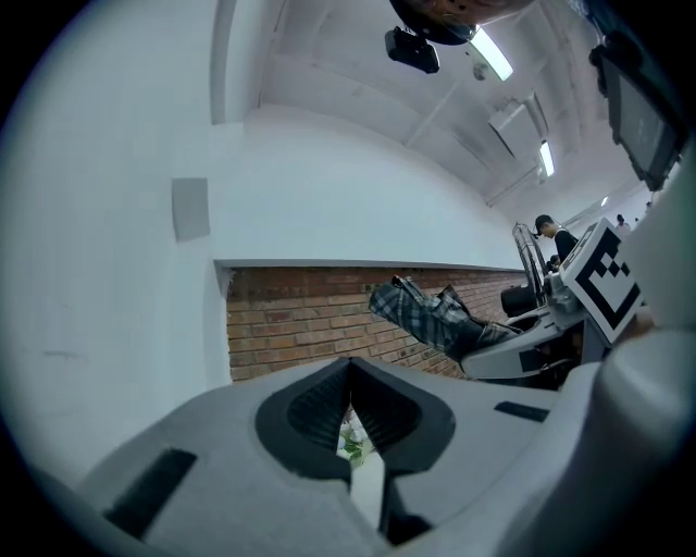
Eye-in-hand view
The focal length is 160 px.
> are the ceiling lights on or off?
the ceiling lights are on.
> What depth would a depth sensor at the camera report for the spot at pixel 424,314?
17.0 centimeters
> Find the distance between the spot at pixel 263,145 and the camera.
82.7 centimeters
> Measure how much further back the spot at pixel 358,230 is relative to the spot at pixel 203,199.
43.4 centimeters
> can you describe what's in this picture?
a fisheye view from a grey and black gripper shows white walls, a strip of brick, a dark plaid cloth, a black and white square marker and a person in a dark cap in the background.
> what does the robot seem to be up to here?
it looks like a gripper is handling some plaid cloth next to a brick wall.
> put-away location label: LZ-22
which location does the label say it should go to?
it should go to LZ-22.
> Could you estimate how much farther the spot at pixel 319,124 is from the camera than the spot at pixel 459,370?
17.4 centimeters
